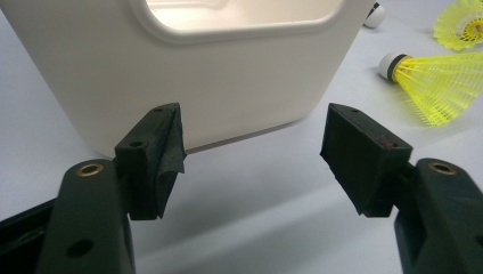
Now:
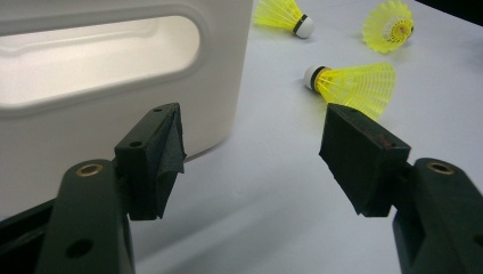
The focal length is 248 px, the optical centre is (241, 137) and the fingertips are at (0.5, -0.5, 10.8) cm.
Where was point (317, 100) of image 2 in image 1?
[392, 89]
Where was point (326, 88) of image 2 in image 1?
[408, 76]
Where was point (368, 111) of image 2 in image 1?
[450, 105]
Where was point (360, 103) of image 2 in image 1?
[442, 95]
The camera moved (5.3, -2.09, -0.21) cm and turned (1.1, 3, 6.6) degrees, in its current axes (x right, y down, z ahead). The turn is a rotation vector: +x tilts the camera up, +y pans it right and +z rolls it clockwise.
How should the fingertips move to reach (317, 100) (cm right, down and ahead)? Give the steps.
In image 1: (392, 89)
Lens distortion: small
Corrected for the turn = (392, 89) rotated by (-1.1, -3, -6.6) degrees = (368, 80)
Disparity in x = 368 - 317 = 51 px
Pixels from centre = 368 - 241 = 127 px
Depth = (focal length × move right - pixels from centre × move ahead) / disparity = (248 × 5.3 - 127 × (-0.21)) / 51 = (1314.4 - (-26.67)) / 51 = 1341.07 / 51 = 26.3 cm
Right of the camera = (x - centre x) × depth / focal length = (317 - 241) × 26.3 / 248 = 8.1 cm
Down from the camera = (y - centre y) × depth / focal length = (100 - 137) × 26.3 / 248 = -3.9 cm
Offset = (right, down, depth) - fingertips = (8.1, -3.9, 26.3) - (0.5, -0.5, 10.8) = (7.6, -3.4, 15.5) cm
If I closed now, would that point be between the fingertips? no
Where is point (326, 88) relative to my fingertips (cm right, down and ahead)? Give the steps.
In image 1: (408, 76)
Lens distortion: small
Corrected for the turn = (408, 76) rotated by (-1.1, -3, -6.6) degrees = (382, 66)
Disparity in x = 382 - 326 = 56 px
Pixels from centre = 382 - 241 = 141 px
Depth = (focal length × move right - pixels from centre × move ahead) / disparity = (248 × 5.3 - 141 × (-0.21)) / 56 = (1314.4 - (-29.61)) / 56 = 1344.01 / 56 = 24.0 cm
Right of the camera = (x - centre x) × depth / focal length = (326 - 241) × 24.0 / 248 = 8.2 cm
Down from the camera = (y - centre y) × depth / focal length = (88 - 137) × 24.0 / 248 = -4.7 cm
Offset = (right, down, depth) - fingertips = (8.2, -4.7, 24.0) - (0.5, -0.5, 10.8) = (7.7, -4.2, 13.2) cm
If I closed now, would that point be between the fingertips? no
